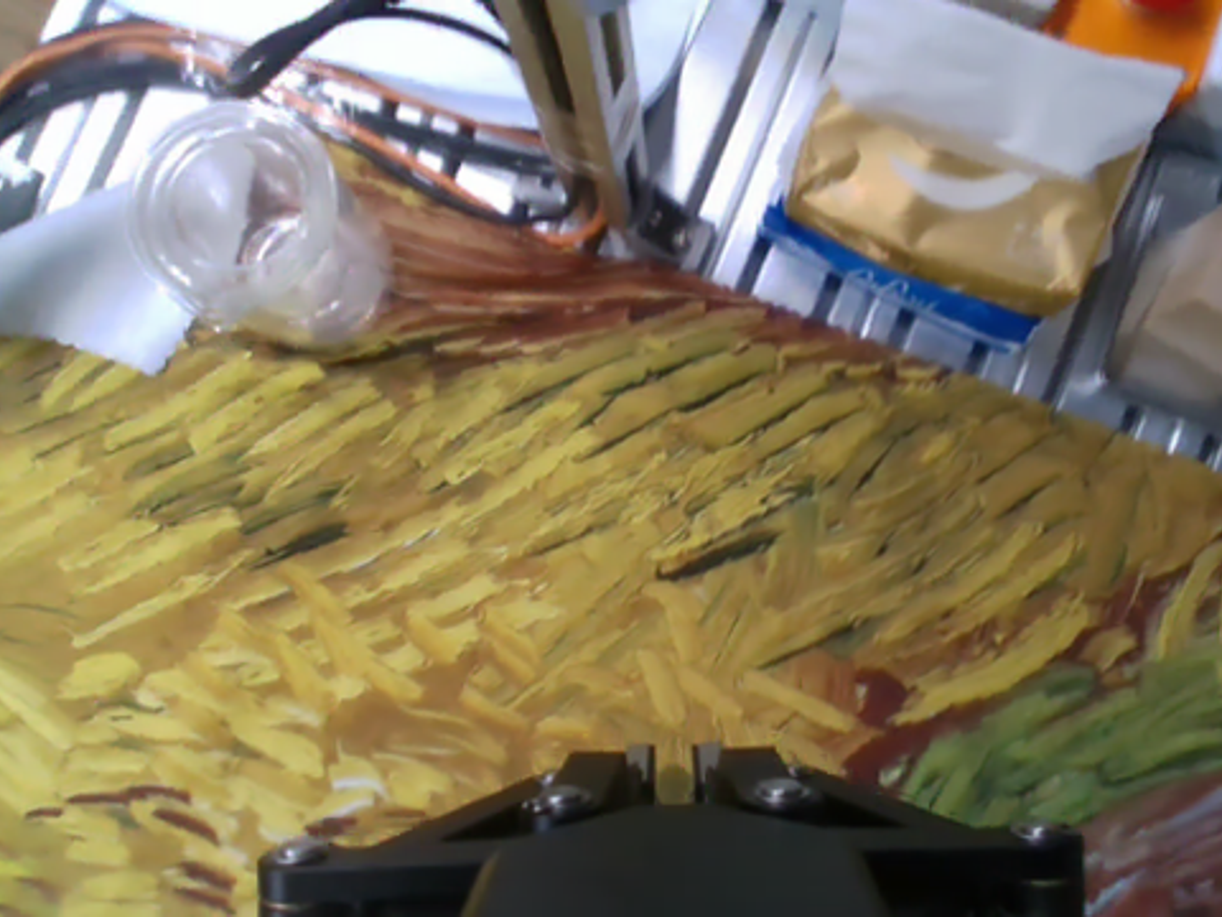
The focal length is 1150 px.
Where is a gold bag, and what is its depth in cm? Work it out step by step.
Position in the image: (1009, 253)
Endpoints: (794, 180), (1102, 236)
Span in the image = √((1102 - 794)² + (236 - 180)²) = 313 px
Physical span ≈ 13.1 cm
Depth = focal length · physical span / span in the image = 1150 · 13.1 / 313 = 48.1 cm
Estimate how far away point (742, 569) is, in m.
0.550
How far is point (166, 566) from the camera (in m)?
0.548
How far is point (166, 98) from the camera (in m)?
0.575
